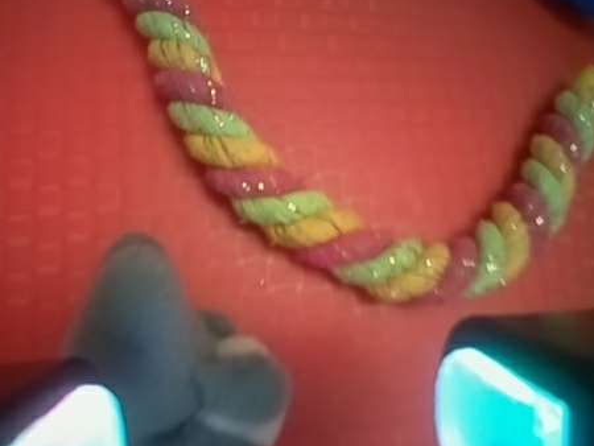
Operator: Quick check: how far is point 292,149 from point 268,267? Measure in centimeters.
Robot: 4
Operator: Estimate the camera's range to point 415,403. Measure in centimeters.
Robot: 13
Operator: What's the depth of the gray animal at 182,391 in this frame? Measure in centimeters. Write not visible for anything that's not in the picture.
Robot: 8
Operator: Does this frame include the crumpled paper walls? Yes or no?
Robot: No.
